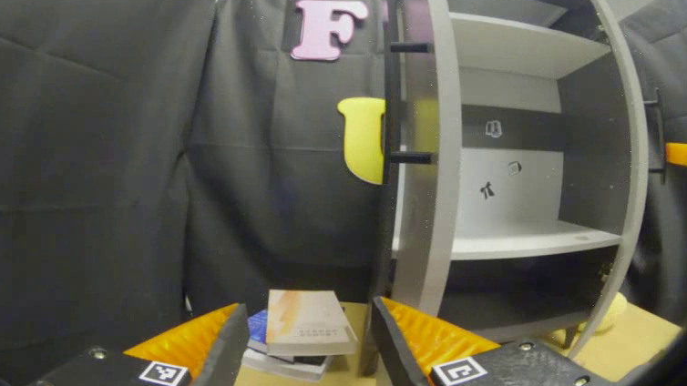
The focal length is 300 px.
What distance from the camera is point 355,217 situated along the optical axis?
926 millimetres

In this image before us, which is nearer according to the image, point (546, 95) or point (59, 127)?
point (59, 127)

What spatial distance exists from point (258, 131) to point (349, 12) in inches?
25.90

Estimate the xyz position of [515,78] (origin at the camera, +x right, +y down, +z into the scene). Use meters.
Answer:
(0.509, -0.345, 0.673)

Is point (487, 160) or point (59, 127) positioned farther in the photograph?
point (487, 160)

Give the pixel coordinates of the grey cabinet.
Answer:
(522, 54)

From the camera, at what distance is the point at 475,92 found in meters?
0.694

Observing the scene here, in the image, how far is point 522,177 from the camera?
0.703 m

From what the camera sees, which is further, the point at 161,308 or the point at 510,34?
the point at 161,308

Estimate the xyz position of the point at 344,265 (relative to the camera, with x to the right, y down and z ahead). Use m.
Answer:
(0.009, 0.274, 0.943)

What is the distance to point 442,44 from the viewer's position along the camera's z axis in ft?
0.560

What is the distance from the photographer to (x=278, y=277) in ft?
3.114

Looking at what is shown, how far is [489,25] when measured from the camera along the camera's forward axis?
1.431 feet

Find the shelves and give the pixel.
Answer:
[513,240]

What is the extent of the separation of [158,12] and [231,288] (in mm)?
1126

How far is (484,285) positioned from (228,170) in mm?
878

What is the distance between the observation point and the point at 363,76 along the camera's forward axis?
3.073ft

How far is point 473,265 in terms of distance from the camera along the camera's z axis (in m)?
0.703

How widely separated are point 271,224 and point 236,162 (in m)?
0.260
